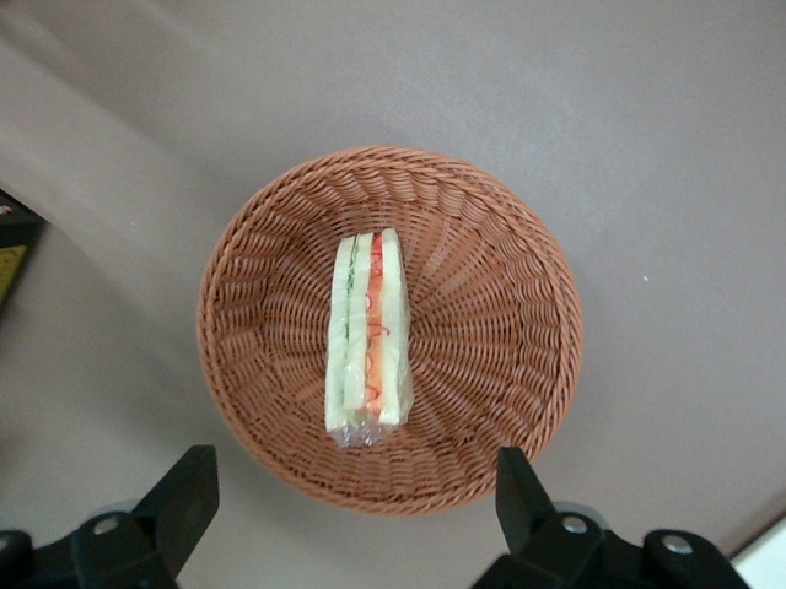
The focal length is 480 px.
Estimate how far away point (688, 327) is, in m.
0.390
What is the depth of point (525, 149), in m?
0.369
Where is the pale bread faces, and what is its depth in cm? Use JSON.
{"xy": [365, 336], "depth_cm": 31.6}
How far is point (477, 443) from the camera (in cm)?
40.2
